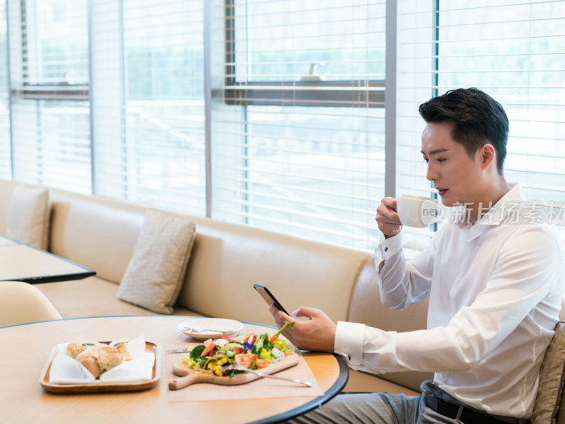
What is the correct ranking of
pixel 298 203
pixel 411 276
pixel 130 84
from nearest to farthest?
pixel 411 276 < pixel 298 203 < pixel 130 84

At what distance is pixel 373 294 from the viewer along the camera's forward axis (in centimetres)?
234

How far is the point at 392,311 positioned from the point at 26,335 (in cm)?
111

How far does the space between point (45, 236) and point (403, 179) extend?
2.47 meters

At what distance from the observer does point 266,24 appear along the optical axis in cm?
330

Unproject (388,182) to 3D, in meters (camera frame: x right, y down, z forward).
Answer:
(0.39, -0.11, 2.66)

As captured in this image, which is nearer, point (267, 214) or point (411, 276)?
point (411, 276)

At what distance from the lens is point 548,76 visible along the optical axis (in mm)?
2177

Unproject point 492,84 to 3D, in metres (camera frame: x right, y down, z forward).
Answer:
(0.69, -0.42, 2.34)

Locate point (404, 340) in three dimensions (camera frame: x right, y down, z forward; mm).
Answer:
(260, 274, 1534)

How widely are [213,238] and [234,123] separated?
71 centimetres

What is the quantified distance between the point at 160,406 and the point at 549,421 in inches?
35.3

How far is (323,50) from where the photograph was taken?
9.87 ft

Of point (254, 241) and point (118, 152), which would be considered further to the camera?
point (118, 152)

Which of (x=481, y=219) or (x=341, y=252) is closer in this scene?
(x=481, y=219)

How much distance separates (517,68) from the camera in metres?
2.26

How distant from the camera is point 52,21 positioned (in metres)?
4.98

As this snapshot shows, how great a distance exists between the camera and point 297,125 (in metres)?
3.16

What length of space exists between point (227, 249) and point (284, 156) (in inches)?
21.4

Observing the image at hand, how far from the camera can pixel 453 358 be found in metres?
1.49

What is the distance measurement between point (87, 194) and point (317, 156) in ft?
6.55

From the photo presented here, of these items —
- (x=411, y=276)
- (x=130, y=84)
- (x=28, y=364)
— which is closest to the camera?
(x=28, y=364)

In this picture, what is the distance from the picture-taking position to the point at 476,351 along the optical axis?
1.49m
